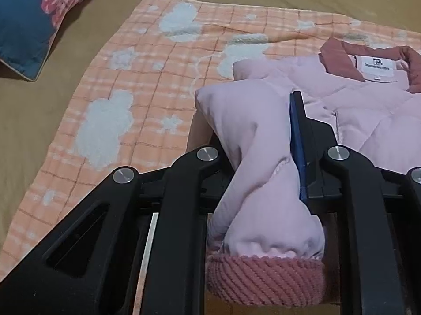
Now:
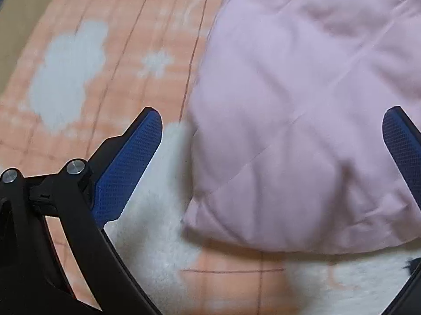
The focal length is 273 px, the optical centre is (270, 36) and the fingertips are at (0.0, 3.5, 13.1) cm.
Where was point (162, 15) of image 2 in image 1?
[173, 87]
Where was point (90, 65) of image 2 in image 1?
[122, 124]
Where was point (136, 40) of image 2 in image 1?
[154, 107]
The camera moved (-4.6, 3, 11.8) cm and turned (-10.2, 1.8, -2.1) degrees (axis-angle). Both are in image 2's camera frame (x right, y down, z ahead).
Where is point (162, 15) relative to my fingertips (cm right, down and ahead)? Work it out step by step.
Match in image 1: (173, 87)
Lens distortion: too large to triangulate
Estimated depth ≈ 31.4 cm
Right of the camera ≈ -13.2 cm
Down from the camera ≈ -2.6 cm
Offset = (right, down, depth) - fingertips = (-13.2, -2.6, 31.4) - (0.0, 3.5, 13.1) = (-13.2, -6.1, 18.3) cm
Would the fingertips close on that exact spot? no
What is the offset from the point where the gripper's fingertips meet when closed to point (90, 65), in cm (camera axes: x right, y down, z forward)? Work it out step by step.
Match in image 1: (122, 124)
Lens distortion: large, but it mostly cancels out here
With the camera's turn undone = (122, 124) rotated by (10.2, -1.8, 2.1) degrees = (114, 68)
Shift in x = 114 - 90 = 24 px
Pixels from centre = 114 - 270 = -156 px
Depth = (focal length * move right - pixels from centre * move ahead) / shift = (273 * (-4.6) - (-156) * 11.8) / 24 = (-1255.8 - (-1840.8)) / 24 = 585 / 24 = 24.4 cm
Right of the camera ≈ -19.3 cm
Down from the camera ≈ 3.1 cm
Offset = (right, down, depth) - fingertips = (-19.3, 3.1, 24.4) - (0.0, 3.5, 13.1) = (-19.3, -0.4, 11.3) cm
Would the fingertips close on that exact spot? no
